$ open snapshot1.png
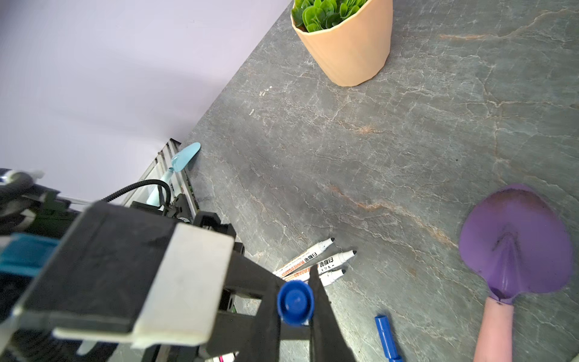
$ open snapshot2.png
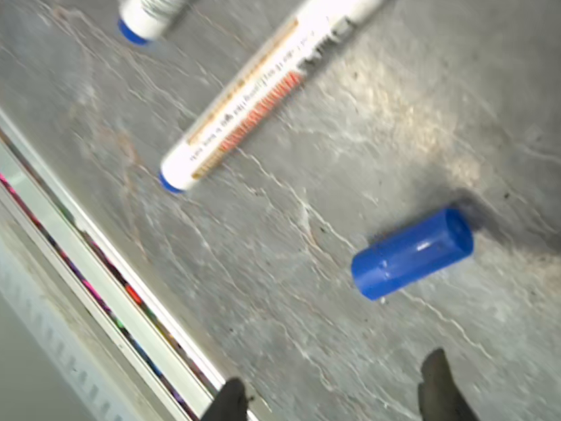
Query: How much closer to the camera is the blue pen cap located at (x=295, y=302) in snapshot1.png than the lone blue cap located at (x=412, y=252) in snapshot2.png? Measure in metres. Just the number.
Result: 0.052
